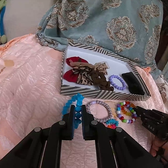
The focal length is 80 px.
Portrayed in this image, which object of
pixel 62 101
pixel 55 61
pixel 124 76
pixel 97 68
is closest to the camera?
pixel 62 101

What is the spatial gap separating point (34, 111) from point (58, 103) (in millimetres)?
51

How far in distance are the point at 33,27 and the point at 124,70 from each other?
602 mm

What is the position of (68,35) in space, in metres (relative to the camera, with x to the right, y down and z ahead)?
(-0.074, -0.246, 0.347)

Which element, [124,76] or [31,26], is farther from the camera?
[31,26]

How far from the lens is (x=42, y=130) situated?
62mm

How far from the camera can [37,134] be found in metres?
0.054

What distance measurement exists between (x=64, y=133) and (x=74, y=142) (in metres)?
0.063

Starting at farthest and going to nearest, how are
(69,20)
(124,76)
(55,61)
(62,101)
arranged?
(69,20), (124,76), (55,61), (62,101)

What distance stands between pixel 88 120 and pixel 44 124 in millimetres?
83

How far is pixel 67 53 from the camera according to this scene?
0.281 metres

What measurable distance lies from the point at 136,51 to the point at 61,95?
0.517m

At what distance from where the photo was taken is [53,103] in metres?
0.145

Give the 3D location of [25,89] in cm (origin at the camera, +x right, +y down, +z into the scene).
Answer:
(-12.2, 1.1, 13.5)

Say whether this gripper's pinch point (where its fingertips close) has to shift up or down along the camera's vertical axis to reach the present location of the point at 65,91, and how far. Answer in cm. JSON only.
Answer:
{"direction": "up", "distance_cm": 2.5}

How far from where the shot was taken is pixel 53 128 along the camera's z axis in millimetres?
66

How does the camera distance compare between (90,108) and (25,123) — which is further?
(90,108)

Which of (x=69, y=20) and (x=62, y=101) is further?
(x=69, y=20)

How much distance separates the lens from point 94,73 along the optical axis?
201 mm

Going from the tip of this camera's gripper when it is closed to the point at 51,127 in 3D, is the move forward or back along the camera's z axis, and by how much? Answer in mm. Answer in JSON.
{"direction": "back", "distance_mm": 62}

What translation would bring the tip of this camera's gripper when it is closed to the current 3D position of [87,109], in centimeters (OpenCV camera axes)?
(1.6, 1.3, 3.0)

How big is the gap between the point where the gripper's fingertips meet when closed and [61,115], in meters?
0.038

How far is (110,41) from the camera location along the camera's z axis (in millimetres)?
376

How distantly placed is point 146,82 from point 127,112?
0.300 metres

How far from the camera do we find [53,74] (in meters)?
0.201

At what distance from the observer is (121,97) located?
0.627 feet

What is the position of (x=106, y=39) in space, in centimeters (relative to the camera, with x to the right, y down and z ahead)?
(12.4, -23.9, 37.1)
